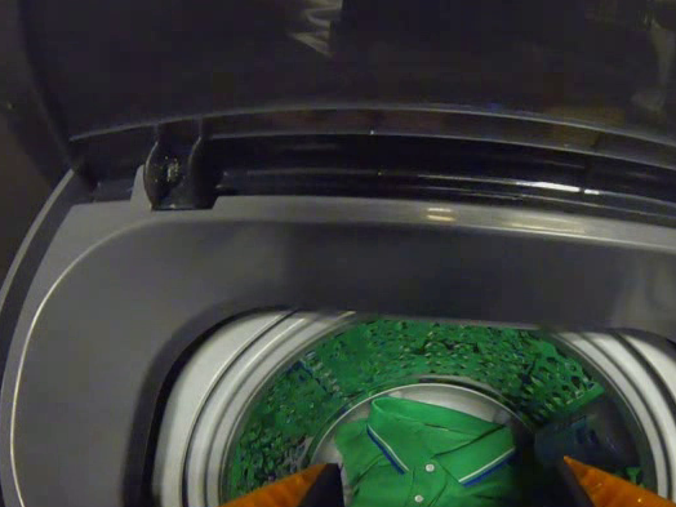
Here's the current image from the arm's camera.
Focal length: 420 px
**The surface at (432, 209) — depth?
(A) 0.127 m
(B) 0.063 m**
(A)

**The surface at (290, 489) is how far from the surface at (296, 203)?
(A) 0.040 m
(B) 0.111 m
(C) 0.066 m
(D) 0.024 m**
(B)

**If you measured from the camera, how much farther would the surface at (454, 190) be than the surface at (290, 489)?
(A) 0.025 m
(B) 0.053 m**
(A)

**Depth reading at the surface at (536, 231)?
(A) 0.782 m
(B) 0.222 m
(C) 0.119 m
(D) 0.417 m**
(C)

